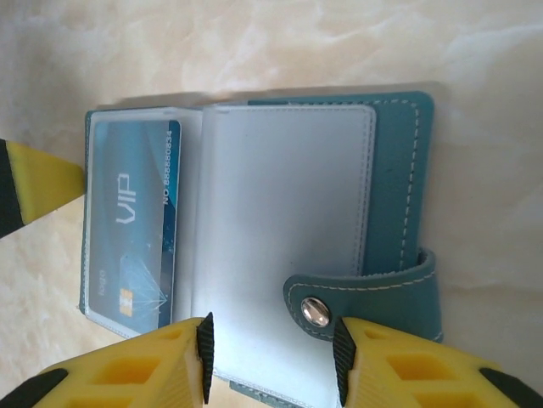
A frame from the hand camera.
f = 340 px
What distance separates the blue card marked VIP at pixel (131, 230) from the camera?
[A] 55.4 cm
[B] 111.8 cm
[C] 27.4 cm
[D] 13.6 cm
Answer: [D] 13.6 cm
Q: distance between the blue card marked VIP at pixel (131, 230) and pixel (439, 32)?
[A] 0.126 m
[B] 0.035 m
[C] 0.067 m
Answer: [A] 0.126 m
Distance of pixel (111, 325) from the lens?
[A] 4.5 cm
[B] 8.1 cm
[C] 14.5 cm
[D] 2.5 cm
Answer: [C] 14.5 cm
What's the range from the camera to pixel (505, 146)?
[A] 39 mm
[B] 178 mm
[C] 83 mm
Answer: [C] 83 mm
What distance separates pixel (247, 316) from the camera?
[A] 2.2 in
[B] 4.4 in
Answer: [B] 4.4 in
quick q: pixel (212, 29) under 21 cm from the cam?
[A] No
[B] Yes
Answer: [B] Yes
